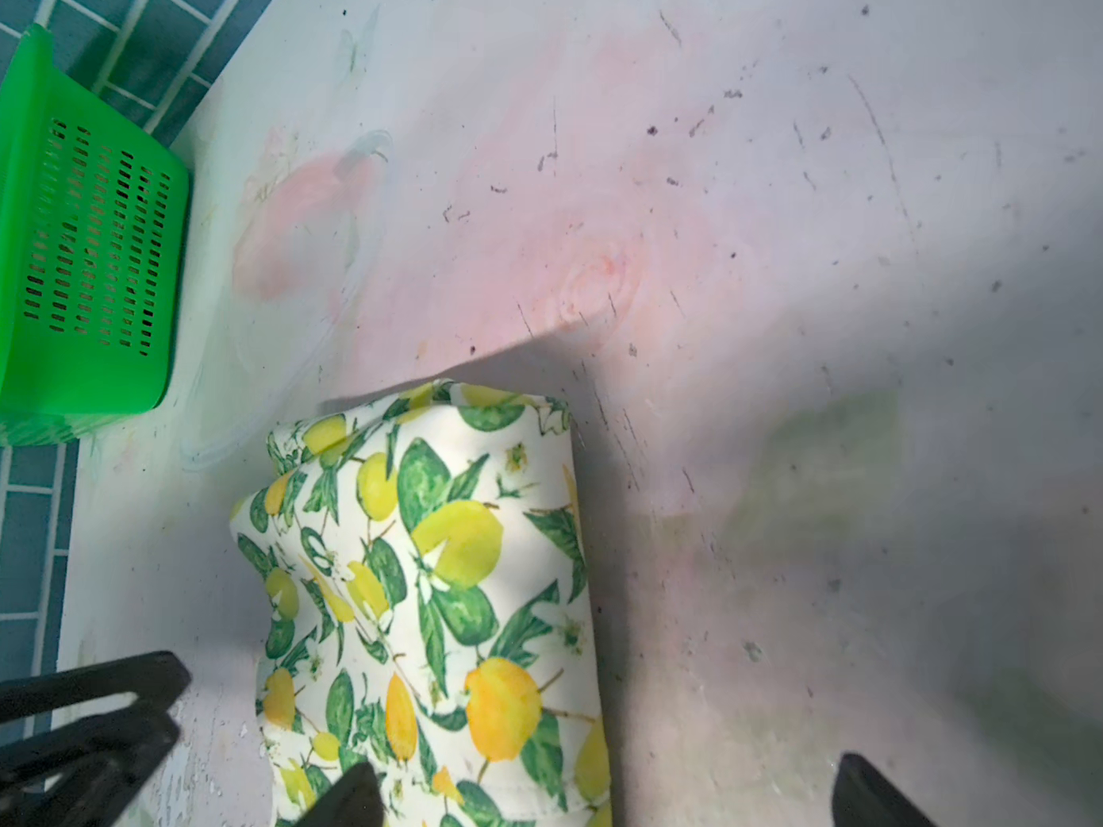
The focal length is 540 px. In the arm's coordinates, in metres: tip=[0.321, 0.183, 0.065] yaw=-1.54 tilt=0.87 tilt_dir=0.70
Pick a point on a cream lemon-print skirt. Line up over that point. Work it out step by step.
Cream lemon-print skirt: at (408, 538)
Where the gripper would land: (720, 714)
Error right in the image ~ -0.078 m
Error up in the image ~ 0.042 m
Image right, in the arm's axes = (cos(yaw), sin(yaw)) = (cos(-1.54), sin(-1.54)) = (0.031, -1.000)
Image up, in the arm's axes = (-sin(yaw), cos(yaw)) = (1.000, 0.031)
Move = error right * image right + error up * image up = -0.078 * (0.031, -1.000) + 0.042 * (1.000, 0.031) = (0.040, 0.079) m
Goal = tip + move = (0.321, 0.183) + (0.040, 0.079) = (0.361, 0.262) m
Length of the move = sqrt(0.040**2 + 0.079**2) = 0.089 m
Lined up before the move (within 0.02 m)? 0.089 >= 0.02, so no
